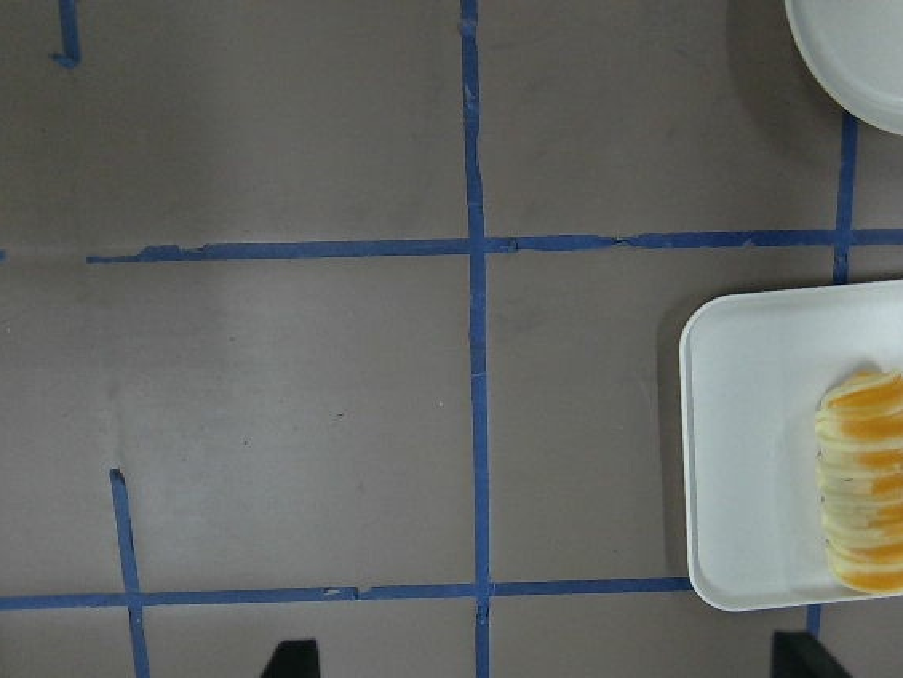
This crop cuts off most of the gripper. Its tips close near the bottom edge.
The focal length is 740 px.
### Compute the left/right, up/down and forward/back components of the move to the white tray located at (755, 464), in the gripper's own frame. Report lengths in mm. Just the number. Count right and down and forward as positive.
171, 36, 347

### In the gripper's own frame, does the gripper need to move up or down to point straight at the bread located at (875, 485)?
down

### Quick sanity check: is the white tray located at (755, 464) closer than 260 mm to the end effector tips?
no

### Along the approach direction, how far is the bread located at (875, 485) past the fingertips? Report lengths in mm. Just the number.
308

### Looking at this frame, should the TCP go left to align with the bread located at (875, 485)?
no

